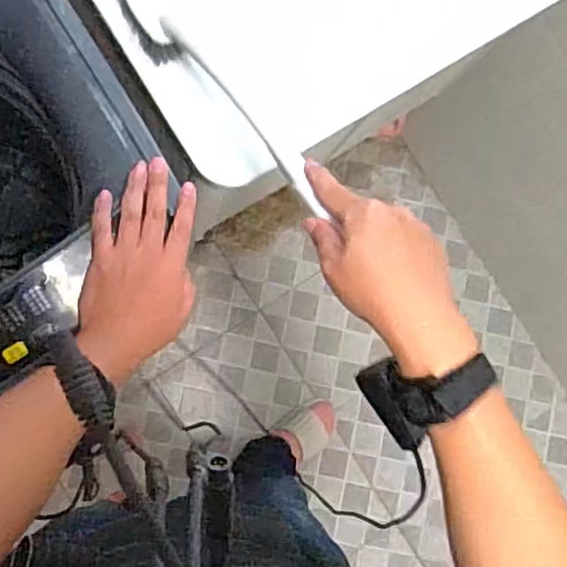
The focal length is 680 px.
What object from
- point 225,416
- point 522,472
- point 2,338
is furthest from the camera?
point 225,416

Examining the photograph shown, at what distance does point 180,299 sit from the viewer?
674mm

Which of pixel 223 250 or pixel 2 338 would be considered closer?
pixel 2 338

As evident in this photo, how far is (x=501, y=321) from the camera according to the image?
180.6 cm

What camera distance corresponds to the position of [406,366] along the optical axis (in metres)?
0.481

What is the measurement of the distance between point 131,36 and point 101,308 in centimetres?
35.2

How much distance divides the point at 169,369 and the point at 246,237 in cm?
37.2

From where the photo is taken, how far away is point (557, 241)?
1.614 m

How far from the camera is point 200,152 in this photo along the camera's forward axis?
80.5 cm

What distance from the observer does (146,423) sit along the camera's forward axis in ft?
2.364

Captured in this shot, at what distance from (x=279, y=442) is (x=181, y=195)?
91.6 centimetres

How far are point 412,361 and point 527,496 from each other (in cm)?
11.6

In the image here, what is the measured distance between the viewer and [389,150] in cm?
180.2

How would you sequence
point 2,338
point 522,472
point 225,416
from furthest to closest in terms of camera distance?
point 225,416 → point 2,338 → point 522,472

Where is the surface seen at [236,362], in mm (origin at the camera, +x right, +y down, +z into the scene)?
(-120, 200, 1648)

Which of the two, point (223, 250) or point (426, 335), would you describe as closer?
point (426, 335)

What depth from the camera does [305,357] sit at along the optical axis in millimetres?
1674

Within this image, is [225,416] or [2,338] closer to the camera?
[2,338]

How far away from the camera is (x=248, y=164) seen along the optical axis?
831 mm

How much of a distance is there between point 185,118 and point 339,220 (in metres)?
0.343

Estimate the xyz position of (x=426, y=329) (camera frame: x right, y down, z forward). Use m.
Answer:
(0.098, 0.035, 0.485)

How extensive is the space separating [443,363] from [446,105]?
1270 millimetres

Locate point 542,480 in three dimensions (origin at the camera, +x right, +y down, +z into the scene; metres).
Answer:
(0.175, 0.137, 0.471)
